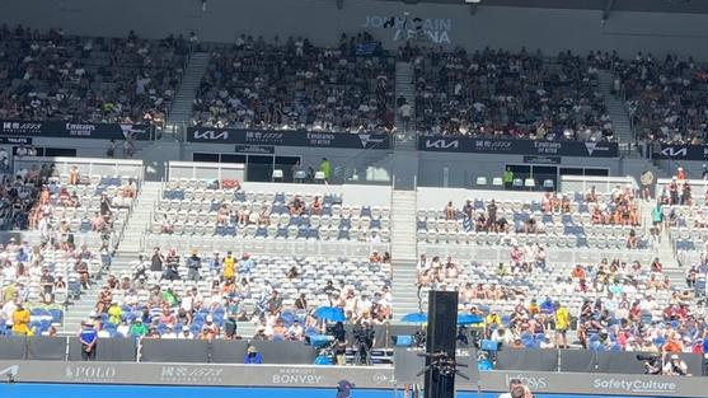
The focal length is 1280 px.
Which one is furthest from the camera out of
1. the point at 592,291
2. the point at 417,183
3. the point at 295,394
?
the point at 417,183

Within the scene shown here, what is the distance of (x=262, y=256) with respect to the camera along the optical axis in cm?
4089

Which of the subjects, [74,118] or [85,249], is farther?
[74,118]

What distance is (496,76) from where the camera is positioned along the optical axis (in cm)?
5138

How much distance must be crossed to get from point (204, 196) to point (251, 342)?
1156 cm

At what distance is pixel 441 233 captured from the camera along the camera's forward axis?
42.1 metres

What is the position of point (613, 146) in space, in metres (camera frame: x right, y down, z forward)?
(9.77, -1.96, 47.40)

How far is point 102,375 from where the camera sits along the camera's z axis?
1306 inches

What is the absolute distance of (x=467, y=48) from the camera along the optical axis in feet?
175

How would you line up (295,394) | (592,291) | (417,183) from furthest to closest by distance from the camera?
(417,183)
(592,291)
(295,394)

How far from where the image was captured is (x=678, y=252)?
41.3m

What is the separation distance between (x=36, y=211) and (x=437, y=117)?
15.2 meters

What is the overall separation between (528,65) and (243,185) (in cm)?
1408

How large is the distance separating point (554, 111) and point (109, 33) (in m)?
18.8

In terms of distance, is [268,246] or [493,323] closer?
[493,323]

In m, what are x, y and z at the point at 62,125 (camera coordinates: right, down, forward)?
(-10.49, -2.70, 47.28)

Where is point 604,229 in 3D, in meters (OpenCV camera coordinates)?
(8.43, 1.04, 42.49)

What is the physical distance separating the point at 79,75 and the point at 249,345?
21242 millimetres

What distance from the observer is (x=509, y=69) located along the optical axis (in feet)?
170

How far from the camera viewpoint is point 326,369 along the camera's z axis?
107 ft

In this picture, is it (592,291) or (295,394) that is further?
(592,291)

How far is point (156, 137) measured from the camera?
157ft

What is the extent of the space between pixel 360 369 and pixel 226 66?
865 inches
